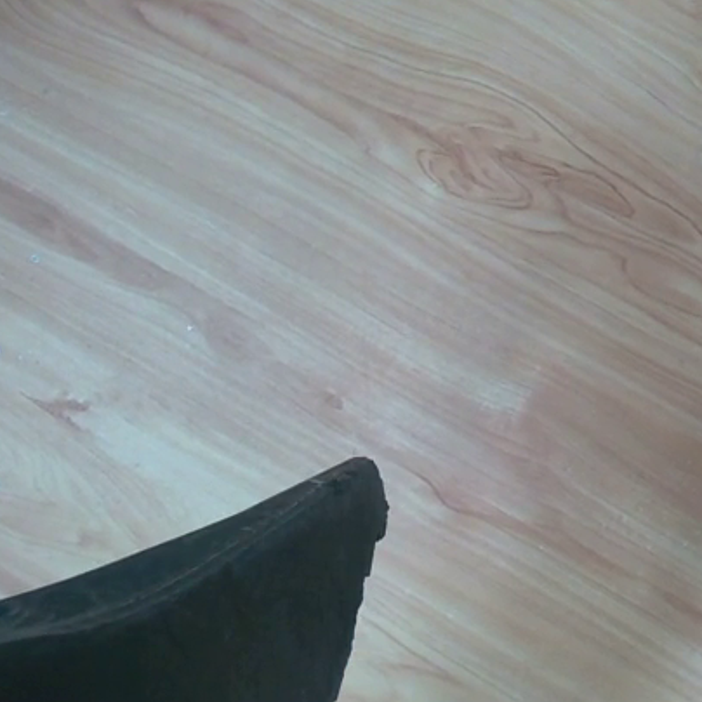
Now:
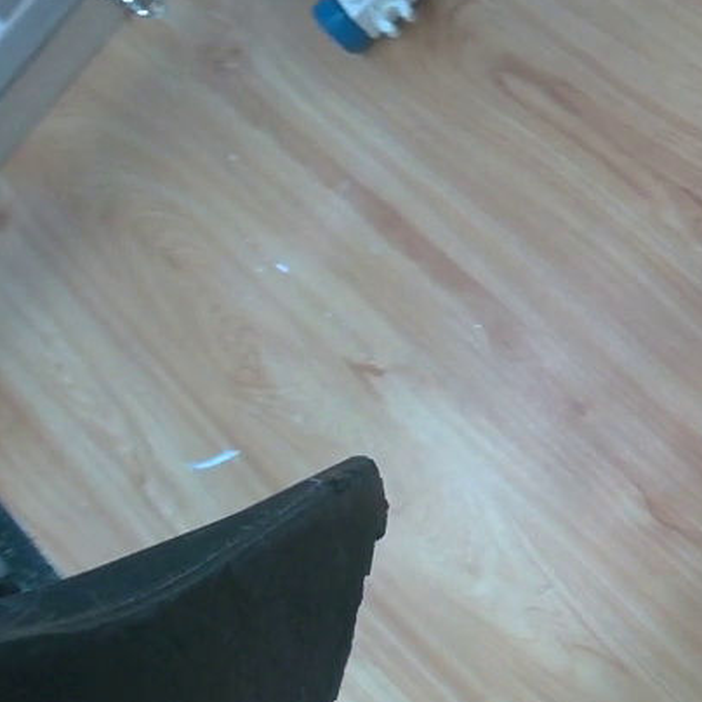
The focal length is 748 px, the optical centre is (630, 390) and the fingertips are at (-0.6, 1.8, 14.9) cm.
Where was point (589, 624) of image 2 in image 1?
[402, 640]
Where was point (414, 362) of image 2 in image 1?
[122, 385]
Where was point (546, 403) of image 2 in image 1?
[293, 403]
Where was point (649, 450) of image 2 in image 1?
[423, 433]
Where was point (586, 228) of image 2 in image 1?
[289, 184]
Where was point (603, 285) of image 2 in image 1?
[326, 249]
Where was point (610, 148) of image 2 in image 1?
[296, 80]
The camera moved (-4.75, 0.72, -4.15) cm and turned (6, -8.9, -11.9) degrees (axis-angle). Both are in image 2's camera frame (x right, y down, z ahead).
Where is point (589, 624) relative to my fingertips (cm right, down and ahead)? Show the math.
In image 1: (402, 640)
Lens distortion: small
Without the rotation = (402, 640) rotated by (-6, 8.9, 11.9) degrees = (464, 677)
Shift in x = 464 − 589 = -125 px
Pixels from centre = 464 − 630 = -166 px
Depth = (focal length × move right − pixels from centre × move ahead) / shift = (748 × (-4.75) − (-166) × (-4.15)) / (-125) = (-3553 − 688.9) / (-125) = -4241.9 / (-125) = 33.9 cm
Right of the camera = (x − centre x) × depth / focal length = (589 − 630) × 33.9 / 748 = -1.9 cm
Down from the camera = (y − centre y) × depth / focal length = (624 − 390) × 33.9 / 748 = 10.6 cm
From the fingertips = (right, down, depth) − fingertips = (-1.9, 10.6, 33.9) − (-0.6, 1.8, 14.9) = (-1.3, 8.8, 19.0) cm
Is that point where the fingertips would close? no
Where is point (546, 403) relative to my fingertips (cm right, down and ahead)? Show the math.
In image 1: (293, 403)
Lens distortion: small
Without the rotation = (293, 403) rotated by (-6, 8.9, 11.9) degrees = (420, 424)
Shift in x = 420 − 546 = -126 px
Pixels from centre = 420 − 630 = -210 px
Depth = (focal length × move right − pixels from centre × move ahead) / shift = (748 × (-4.75) − (-210) × (-4.15)) / (-126) = (-3553 − 871.5) / (-126) = -4424.5 / (-126) = 35.1 cm
Right of the camera = (x − centre x) × depth / focal length = (546 − 630) × 35.1 / 748 = -3.9 cm
Down from the camera = (y − centre y) × depth / focal length = (403 − 390) × 35.1 / 748 = 0.6 cm
From the fingertips = (right, down, depth) − fingertips = (-3.9, 0.6, 35.1) − (-0.6, 1.8, 14.9) = (-3.3, -1.2, 20.2) cm
Is that point where the fingertips would close? no
